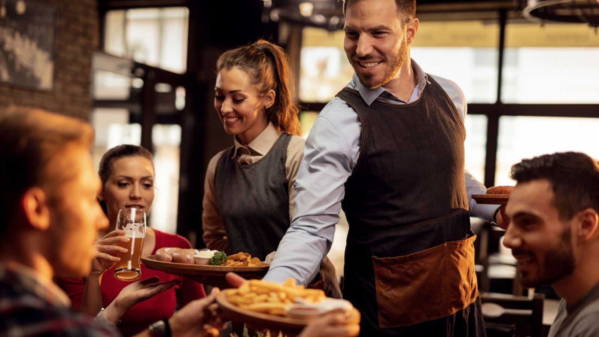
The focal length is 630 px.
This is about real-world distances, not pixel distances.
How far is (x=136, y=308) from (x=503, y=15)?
6.38m

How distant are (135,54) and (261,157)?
5520 mm

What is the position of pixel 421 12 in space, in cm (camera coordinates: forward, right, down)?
(792, 154, -196)

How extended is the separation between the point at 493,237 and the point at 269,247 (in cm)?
549

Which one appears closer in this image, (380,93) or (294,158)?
(380,93)

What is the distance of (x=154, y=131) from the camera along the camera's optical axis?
7832 mm

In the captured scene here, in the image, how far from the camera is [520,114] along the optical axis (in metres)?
7.28

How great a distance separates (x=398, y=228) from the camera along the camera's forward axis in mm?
1922

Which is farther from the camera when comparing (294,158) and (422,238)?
(294,158)

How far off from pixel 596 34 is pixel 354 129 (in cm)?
600

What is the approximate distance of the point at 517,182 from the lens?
5.23 feet

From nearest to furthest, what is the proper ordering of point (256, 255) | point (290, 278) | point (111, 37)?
point (290, 278) < point (256, 255) < point (111, 37)

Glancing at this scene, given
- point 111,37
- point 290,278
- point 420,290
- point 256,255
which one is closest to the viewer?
point 290,278

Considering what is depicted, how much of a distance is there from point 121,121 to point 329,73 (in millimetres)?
2669

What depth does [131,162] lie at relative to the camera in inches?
101

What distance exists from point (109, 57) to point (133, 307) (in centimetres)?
512

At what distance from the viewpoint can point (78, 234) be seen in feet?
3.48

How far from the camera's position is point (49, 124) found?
40.9 inches

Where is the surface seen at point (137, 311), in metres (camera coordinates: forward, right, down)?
(2.38, -0.61, 0.54)

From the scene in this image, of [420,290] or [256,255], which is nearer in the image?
[420,290]

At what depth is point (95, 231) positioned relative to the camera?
113 cm

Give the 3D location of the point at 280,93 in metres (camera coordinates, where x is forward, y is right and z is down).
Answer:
(2.63, -0.08, -0.31)

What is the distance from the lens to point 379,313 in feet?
6.30
